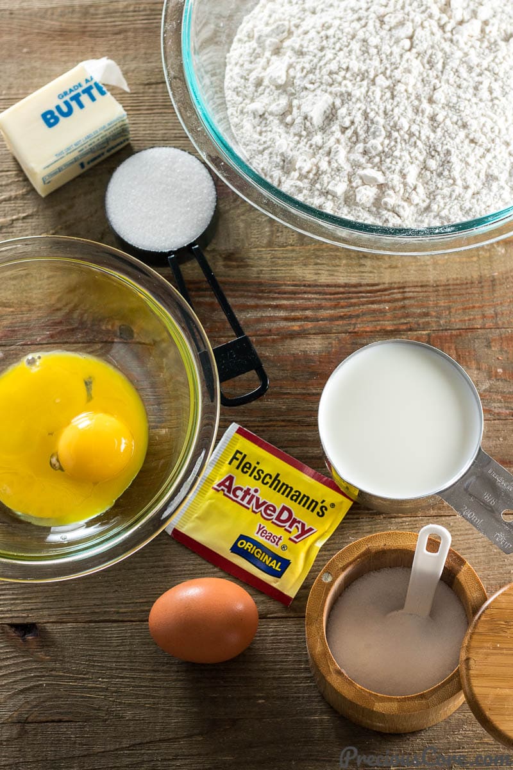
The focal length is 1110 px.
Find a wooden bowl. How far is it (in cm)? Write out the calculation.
Position in the image: (338, 679)
Endpoints: (383, 532), (383, 731)
Size in pixels = 731 - 532 = 199 px
Real size ~ 9.8 cm
Distance from the camera = focal length * real size / size in pixels = 1110 * 9.8 / 199 = 54.7 cm
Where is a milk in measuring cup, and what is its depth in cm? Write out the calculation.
Position in the image: (400, 419)
Endpoints: (323, 393), (478, 447)
Size in pixels = sqrt((478 - 323)**2 + (447 - 393)**2) = 164 px
Real size ~ 8.6 cm
Distance from the camera = focal length * real size / size in pixels = 1110 * 8.6 / 164 = 58.2 cm
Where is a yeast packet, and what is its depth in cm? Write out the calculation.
Position in the image: (259, 513)
Endpoints: (204, 477), (316, 552)
Size in pixels = sqrt((316 - 204)**2 + (552 - 477)**2) = 135 px
Real size ~ 7.3 cm
Distance from the camera = focal length * real size / size in pixels = 1110 * 7.3 / 135 = 60.0 cm
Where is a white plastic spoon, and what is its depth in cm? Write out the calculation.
Position in the image: (426, 570)
Endpoints: (415, 615), (438, 524)
Size in pixels = sqrt((438 - 415)**2 + (615 - 524)**2) = 94 px
Real size ~ 4.5 cm
Distance from the camera = focal length * real size / size in pixels = 1110 * 4.5 / 94 = 53.1 cm
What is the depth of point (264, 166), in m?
0.571
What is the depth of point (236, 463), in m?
0.604
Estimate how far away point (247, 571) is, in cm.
59.2
